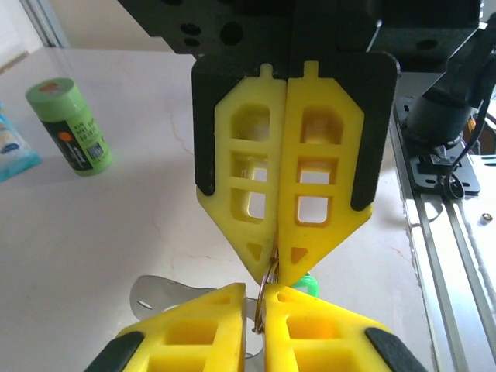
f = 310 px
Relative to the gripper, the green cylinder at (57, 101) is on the left.
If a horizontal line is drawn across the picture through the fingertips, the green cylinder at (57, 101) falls above it.
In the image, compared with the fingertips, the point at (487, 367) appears lower.
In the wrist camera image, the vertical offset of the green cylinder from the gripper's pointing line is 1.7 cm up.
